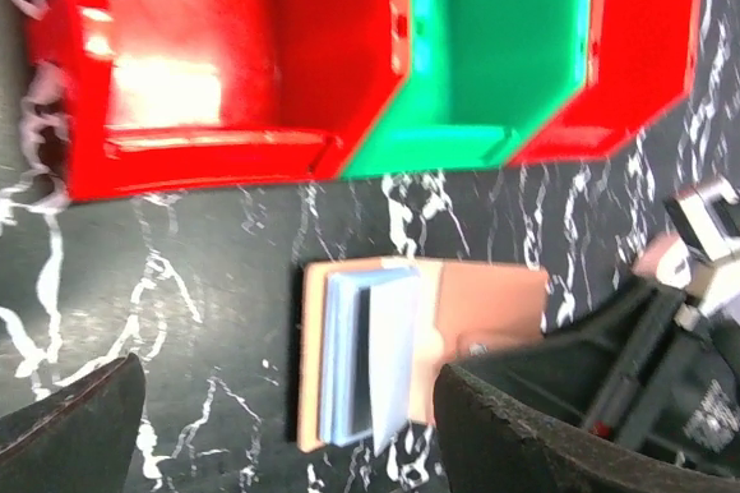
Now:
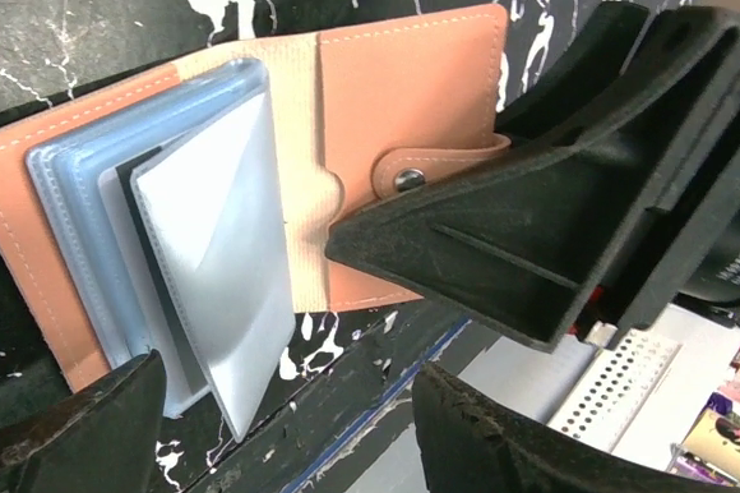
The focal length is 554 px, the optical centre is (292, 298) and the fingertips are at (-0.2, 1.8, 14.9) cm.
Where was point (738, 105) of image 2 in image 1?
[663, 325]
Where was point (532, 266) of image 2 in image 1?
[559, 401]
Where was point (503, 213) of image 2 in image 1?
[545, 369]
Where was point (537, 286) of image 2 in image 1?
[563, 413]
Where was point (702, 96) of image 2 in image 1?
[643, 317]
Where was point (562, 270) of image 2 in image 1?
[576, 406]
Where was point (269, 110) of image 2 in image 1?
[417, 289]
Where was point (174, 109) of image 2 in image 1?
[381, 273]
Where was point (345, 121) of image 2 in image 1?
[450, 308]
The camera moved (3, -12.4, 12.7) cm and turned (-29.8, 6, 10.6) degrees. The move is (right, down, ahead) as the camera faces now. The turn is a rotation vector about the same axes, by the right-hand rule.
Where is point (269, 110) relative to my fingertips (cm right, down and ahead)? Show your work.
In image 1: (417, 289)
Lens distortion: small
Corrected for the turn = (417, 289) rotated by (29.8, -6, -10.6) degrees = (338, -49)
Disparity in y = -49 − 110 = -159 px
Pixels from centre = -49 − 298 = -347 px
Depth = (focal length × move down − pixels from centre × move ahead) / disparity = (554 × (-12.4) − (-347) × 12.7) / (-159) = (-6869.6 − (-4406.9)) / (-159) = -2462.7 / (-159) = 15.5 cm
Right of the camera = (x − centre x) × depth / focal length = (269 − 292) × 15.5 / 554 = -0.6 cm
Down from the camera = (y − centre y) × depth / focal length = (110 − 298) × 15.5 / 554 = -5.3 cm
From the fingertips = (right, down, depth) − fingertips = (-0.6, -5.3, 15.5) − (-0.2, 1.8, 14.9) = (-0.4, -7.1, 0.6) cm
Is that point where the fingertips would close? no
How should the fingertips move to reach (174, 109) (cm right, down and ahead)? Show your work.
In image 1: (381, 273)
Lens distortion: small
Corrected for the turn = (381, 273) rotated by (29.8, -6, -10.6) degrees = (295, -64)
Disparity in y = -64 − 109 = -173 px
Pixels from centre = -64 − 298 = -362 px
Depth = (focal length × move down − pixels from centre × move ahead) / disparity = (554 × (-12.4) − (-362) × 12.7) / (-173) = (-6869.6 − (-4597.4)) / (-173) = -2272.2 / (-173) = 13.1 cm
Right of the camera = (x − centre x) × depth / focal length = (174 − 292) × 13.1 / 554 = -2.8 cm
Down from the camera = (y − centre y) × depth / focal length = (109 − 298) × 13.1 / 554 = -4.5 cm
From the fingertips = (right, down, depth) − fingertips = (-2.8, -4.5, 13.1) − (-0.2, 1.8, 14.9) = (-2.6, -6.3, -1.8) cm
Is that point where the fingertips would close? no
